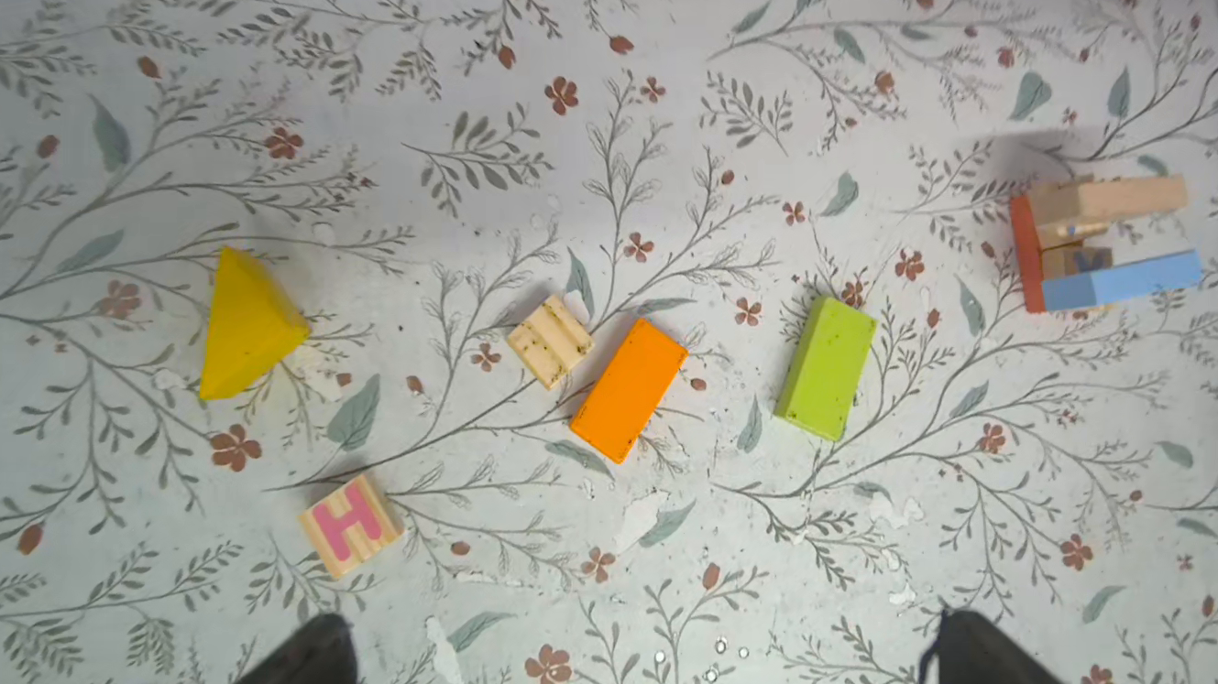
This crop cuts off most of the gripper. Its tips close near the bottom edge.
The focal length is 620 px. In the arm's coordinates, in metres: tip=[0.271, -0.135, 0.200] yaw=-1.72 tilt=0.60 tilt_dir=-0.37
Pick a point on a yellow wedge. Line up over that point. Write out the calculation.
Yellow wedge: pixel (246, 324)
Going straight down, the gripper lands at: (584, 464)
Offset right in the picture ≈ -0.134 m
Offset up in the picture ≈ 0.059 m
Picture right, in the arm's axes = (cos(yaw), sin(yaw)) = (cos(-1.72), sin(-1.72)) = (-0.149, -0.989)
Picture up, in the arm's axes = (-sin(yaw), cos(yaw)) = (0.989, -0.149)
Move = offset right × picture right + offset up × picture up = -0.134 × (-0.149, -0.989) + 0.059 × (0.989, -0.149) = (0.078, 0.124) m
New position = tip + move = (0.271, -0.135) + (0.078, 0.124) = (0.349, -0.011) m
Distance to move = √(0.078² + 0.124²) = 0.146 m
Lined up already (within 0.02 m)? 0.146 ≥ 0.02, so no
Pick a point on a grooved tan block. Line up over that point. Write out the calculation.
Grooved tan block: pixel (551, 341)
Going straight down, the gripper lands at: (584, 464)
Offset right in the picture ≈ -0.017 m
Offset up in the picture ≈ 0.054 m
Picture right, in the arm's axes = (cos(yaw), sin(yaw)) = (cos(-1.72), sin(-1.72)) = (-0.149, -0.989)
Picture up, in the arm's axes = (-sin(yaw), cos(yaw)) = (0.989, -0.149)
Move = offset right × picture right + offset up × picture up = -0.017 × (-0.149, -0.989) + 0.054 × (0.989, -0.149) = (0.056, 0.009) m
New position = tip + move = (0.271, -0.135) + (0.056, 0.009) = (0.327, -0.126) m
Distance to move = √(0.056² + 0.009²) = 0.057 m
Lined up already (within 0.02 m)? 0.057 ≥ 0.02, so no
